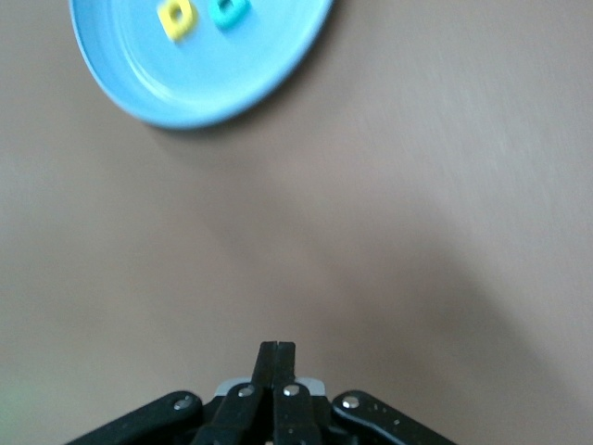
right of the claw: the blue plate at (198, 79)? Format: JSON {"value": false}
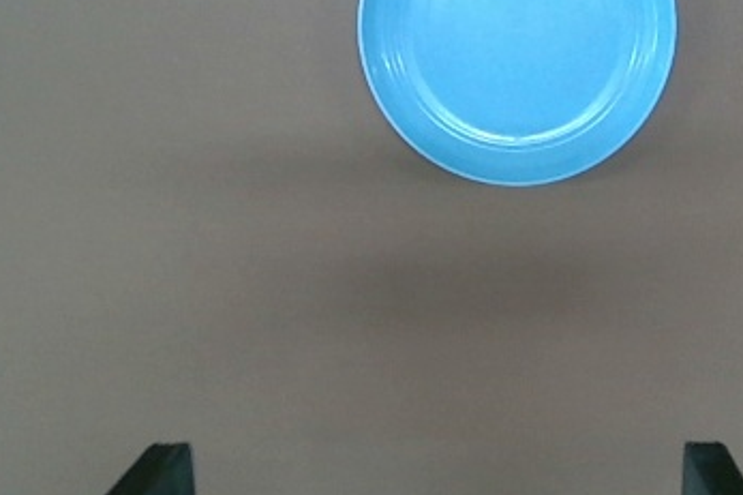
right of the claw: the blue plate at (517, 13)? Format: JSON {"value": true}
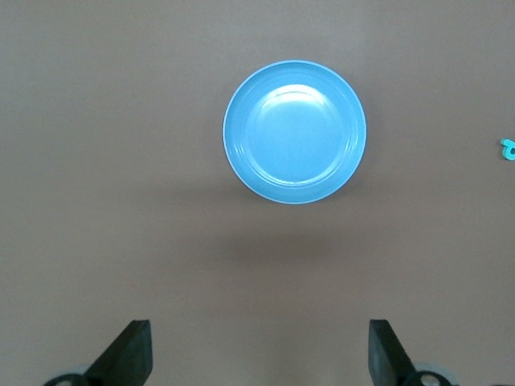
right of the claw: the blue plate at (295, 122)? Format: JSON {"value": true}
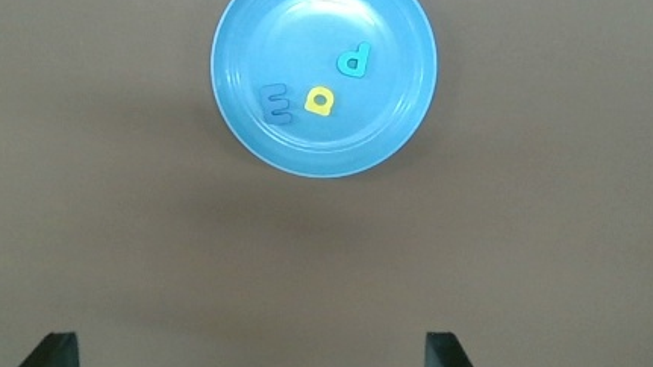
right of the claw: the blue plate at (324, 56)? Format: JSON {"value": true}
